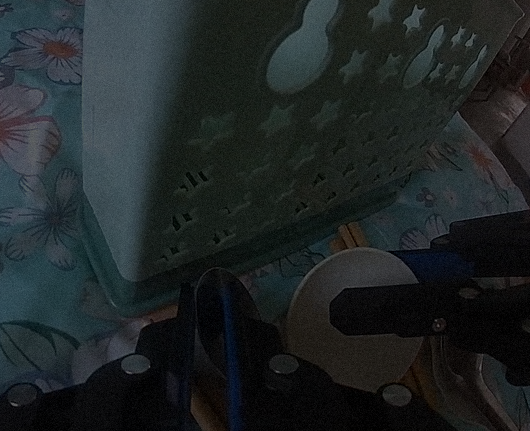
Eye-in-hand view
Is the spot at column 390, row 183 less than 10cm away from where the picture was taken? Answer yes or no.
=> No
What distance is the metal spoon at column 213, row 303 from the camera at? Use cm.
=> 11.4cm
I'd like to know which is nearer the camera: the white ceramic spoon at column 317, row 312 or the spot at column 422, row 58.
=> The spot at column 422, row 58
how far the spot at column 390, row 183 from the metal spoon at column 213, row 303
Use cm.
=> 13.3cm
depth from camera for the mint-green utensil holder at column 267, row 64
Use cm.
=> 6.8cm
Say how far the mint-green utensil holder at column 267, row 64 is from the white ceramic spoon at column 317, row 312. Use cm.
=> 9.7cm
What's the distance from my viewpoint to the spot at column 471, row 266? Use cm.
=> 13.6cm
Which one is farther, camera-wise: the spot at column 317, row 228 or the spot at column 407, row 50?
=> The spot at column 317, row 228
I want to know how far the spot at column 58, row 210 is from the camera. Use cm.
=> 12.7cm
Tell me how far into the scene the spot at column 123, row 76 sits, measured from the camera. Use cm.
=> 6.6cm
